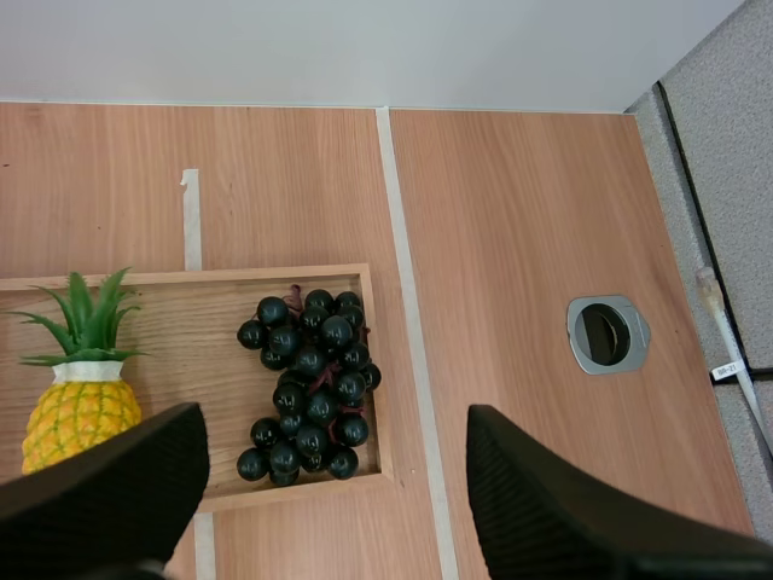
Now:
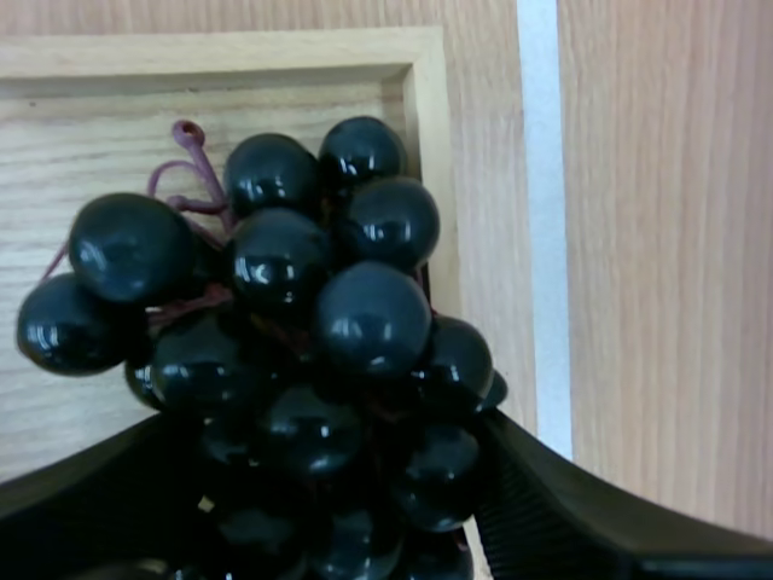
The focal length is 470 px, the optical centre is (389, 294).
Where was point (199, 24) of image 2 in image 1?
[289, 263]
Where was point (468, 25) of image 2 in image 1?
[379, 261]
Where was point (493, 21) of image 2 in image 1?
[388, 259]
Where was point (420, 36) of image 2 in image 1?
[362, 266]
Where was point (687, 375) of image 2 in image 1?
[482, 389]
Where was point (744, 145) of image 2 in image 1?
[487, 298]
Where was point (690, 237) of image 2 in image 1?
[472, 331]
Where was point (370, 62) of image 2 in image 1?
[346, 273]
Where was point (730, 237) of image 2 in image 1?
[488, 331]
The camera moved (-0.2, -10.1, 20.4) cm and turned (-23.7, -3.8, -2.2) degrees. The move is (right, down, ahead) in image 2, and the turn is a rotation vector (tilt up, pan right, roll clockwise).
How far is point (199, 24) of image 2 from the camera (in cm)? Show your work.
Same point in image 1: (289, 263)
Lens distortion: small
Without the rotation = (289, 263) rotated by (23.7, 3.8, 2.2) degrees = (317, 48)
Shift in x = 317 − 199 = 118 px
Pixels from centre = 317 − 389 = -72 px
Depth = (focal length × move right − pixels from centre × move ahead) / shift = (470 × (-0.2) − (-72) × 20.4) / 118 = (-94 − (-1468.8)) / 118 = 1374.8 / 118 = 11.7 cm
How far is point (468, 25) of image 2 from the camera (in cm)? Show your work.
Same point in image 1: (379, 261)
Lens distortion: small
Without the rotation = (379, 261) rotated by (23.7, 3.8, 2.2) degrees = (417, 47)
Shift in x = 417 − 468 = -51 px
Pixels from centre = 417 − 389 = 28 px
Depth = (focal length × move right − pixels from centre × move ahead) / shift = (470 × (-0.2) − 28 × 20.4) / (-51) = (-94 − 571.2) / (-51) = -665.2 / (-51) = 13.0 cm
